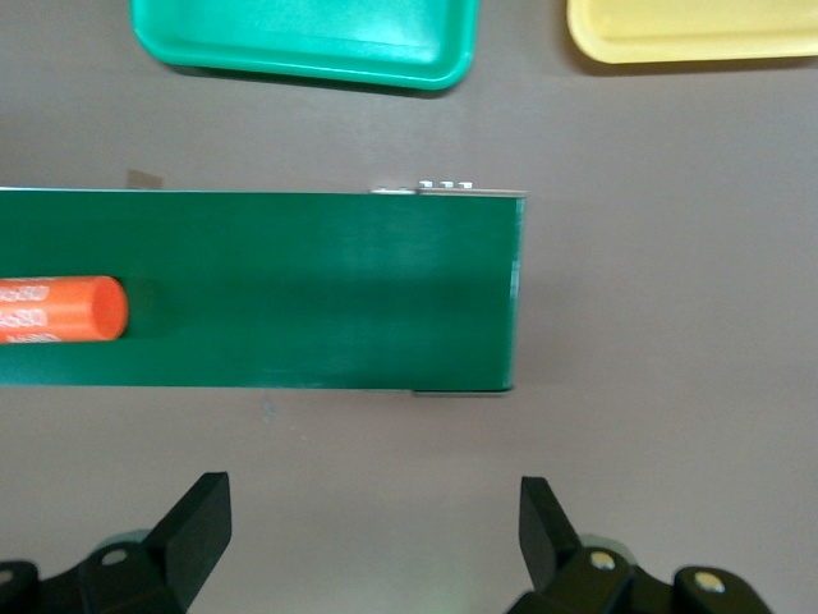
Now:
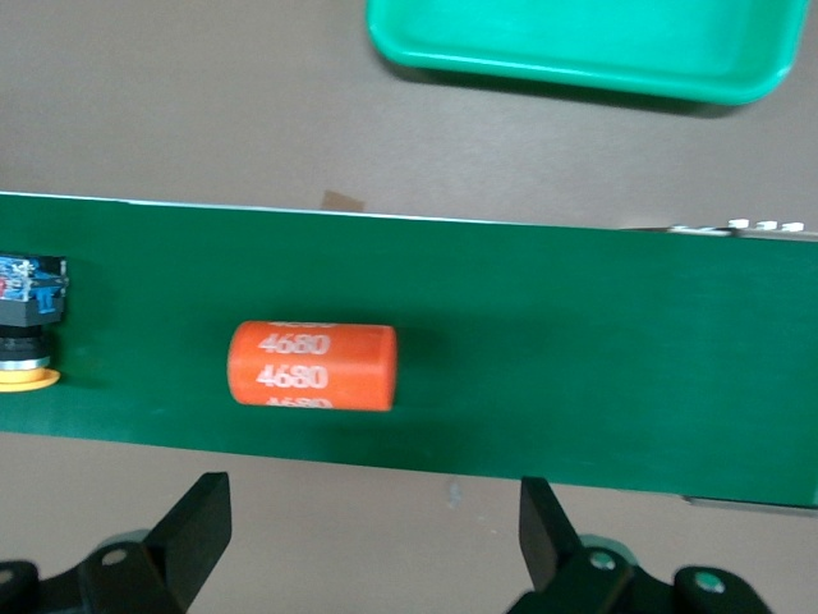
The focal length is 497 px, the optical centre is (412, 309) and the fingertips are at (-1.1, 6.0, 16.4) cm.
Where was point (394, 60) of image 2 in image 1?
[160, 59]
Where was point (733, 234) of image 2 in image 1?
[416, 193]
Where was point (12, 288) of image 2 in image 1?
out of view
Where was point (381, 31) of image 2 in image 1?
[144, 34]
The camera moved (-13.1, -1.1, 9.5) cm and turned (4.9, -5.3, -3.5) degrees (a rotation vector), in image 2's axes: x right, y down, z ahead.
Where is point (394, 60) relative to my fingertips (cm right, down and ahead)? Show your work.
Same point in image 1: (160, 59)
Lens distortion: small
Without the rotation = (160, 59) rotated by (-4.9, 5.3, 3.5) degrees = (237, 106)
Shift in x = 237 − 394 = -157 px
Pixels from centre = 237 − 412 = -175 px
Depth = (focal length × move right − pixels from centre × move ahead) / shift = (497 × (-13.1) − (-175) × 9.5) / (-157) = (-6510.7 − (-1662.5)) / (-157) = -4848.2 / (-157) = 30.9 cm
Right of the camera = (x − centre x) × depth / focal length = (394 − 412) × 30.9 / 497 = -1.1 cm
Down from the camera = (y − centre y) × depth / focal length = (60 − 309) × 30.9 / 497 = -15.5 cm
From the fingertips = (right, down, depth) − fingertips = (-1.1, -15.5, 30.9) − (-1.1, 6.0, 16.4) = (0.0, -21.5, 14.5) cm
Between the fingers? no
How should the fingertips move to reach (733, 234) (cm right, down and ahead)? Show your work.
Same point in image 1: (416, 193)
Lens distortion: small
Without the rotation = (416, 193) rotated by (-4.9, 5.3, 3.5) degrees = (467, 238)
Shift in x = 467 − 733 = -266 px
Pixels from centre = 467 − 412 = 55 px
Depth = (focal length × move right − pixels from centre × move ahead) / shift = (497 × (-13.1) − 55 × 9.5) / (-266) = (-6510.7 − 522.5) / (-266) = -7033.2 / (-266) = 26.4 cm
Right of the camera ≈ 17.3 cm
Down from the camera ≈ -4.0 cm
From the fingertips = (right, down, depth) − fingertips = (17.3, -4.0, 26.4) − (-1.1, 6.0, 16.4) = (18.4, -10.0, 10.0) cm
Between the fingers? no
